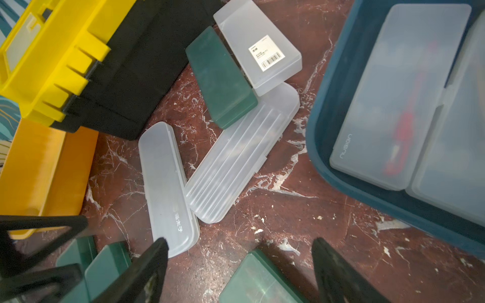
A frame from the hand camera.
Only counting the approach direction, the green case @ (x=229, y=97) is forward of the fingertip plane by 18.7 centimeters.
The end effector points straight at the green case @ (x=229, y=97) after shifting 1.4 centimeters to the left and 4.1 centimeters up.
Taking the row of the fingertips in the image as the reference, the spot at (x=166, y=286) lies below it.
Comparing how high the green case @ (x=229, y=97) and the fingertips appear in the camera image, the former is higher.
